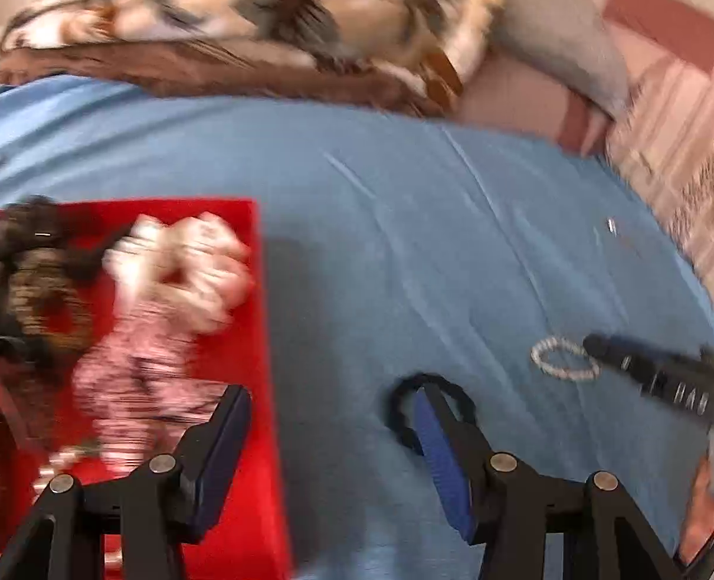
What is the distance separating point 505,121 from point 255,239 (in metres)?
0.562

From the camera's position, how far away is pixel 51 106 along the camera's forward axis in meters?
0.318

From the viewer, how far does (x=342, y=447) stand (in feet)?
0.595

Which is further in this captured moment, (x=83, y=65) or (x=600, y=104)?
(x=600, y=104)

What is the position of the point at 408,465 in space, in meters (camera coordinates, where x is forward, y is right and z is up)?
(0.182, 0.029, -0.096)

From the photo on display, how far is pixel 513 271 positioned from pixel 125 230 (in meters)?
0.319

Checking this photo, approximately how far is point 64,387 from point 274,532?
14.0 cm

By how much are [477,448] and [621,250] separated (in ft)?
1.611

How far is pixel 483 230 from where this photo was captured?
348 millimetres

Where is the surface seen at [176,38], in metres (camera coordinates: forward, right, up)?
(0.355, -0.235, 0.342)

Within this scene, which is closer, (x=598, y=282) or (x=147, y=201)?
(x=147, y=201)

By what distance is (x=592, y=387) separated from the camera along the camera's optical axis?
0.820ft

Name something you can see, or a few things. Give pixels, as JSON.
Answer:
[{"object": "red tray", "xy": [267, 492]}]

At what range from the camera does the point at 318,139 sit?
1.267 feet

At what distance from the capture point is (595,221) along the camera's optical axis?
1.448 ft

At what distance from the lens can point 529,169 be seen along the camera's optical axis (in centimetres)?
48.7

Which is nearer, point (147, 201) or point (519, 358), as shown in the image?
point (147, 201)

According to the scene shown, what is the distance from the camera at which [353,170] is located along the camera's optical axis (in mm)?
359
